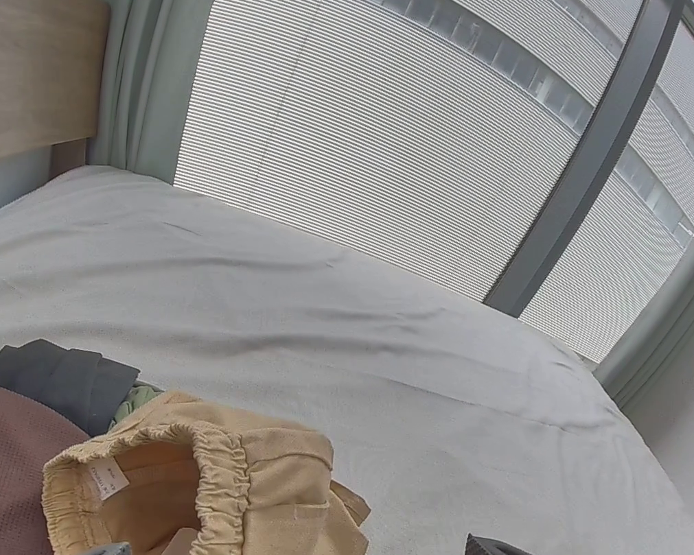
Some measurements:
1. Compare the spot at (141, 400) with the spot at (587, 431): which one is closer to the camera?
the spot at (141, 400)
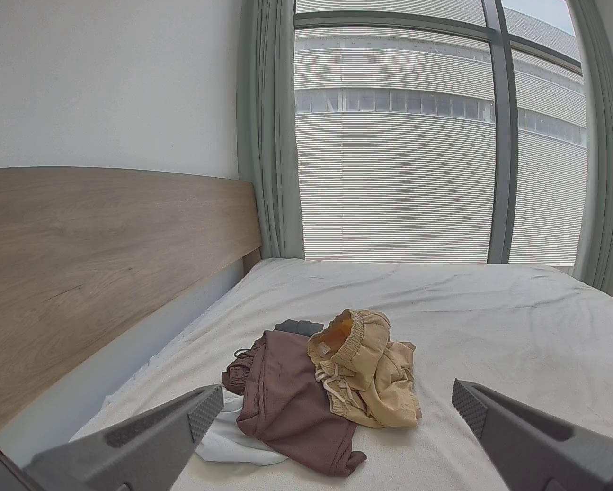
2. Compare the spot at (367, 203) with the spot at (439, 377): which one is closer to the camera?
the spot at (439, 377)
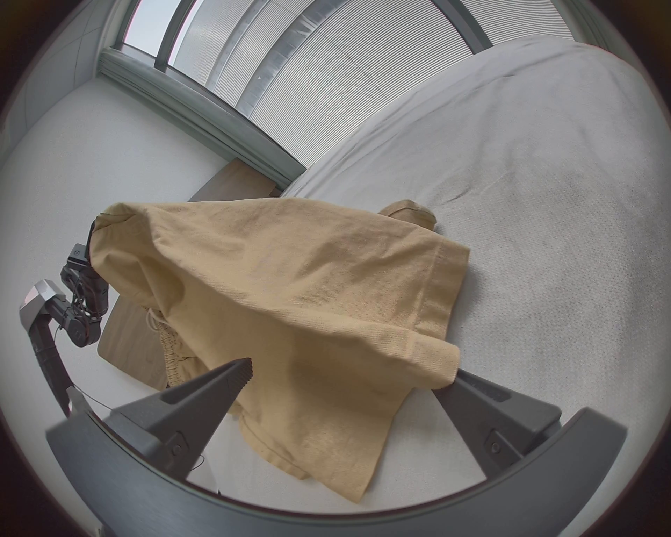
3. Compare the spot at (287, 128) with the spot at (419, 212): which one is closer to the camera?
the spot at (419, 212)
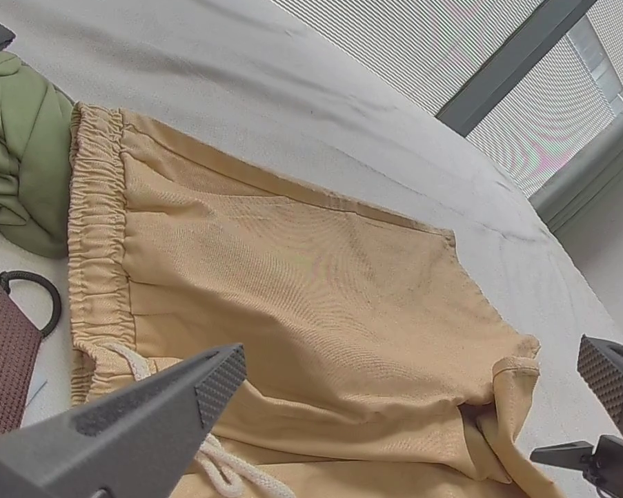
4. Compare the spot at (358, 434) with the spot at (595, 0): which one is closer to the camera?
the spot at (358, 434)
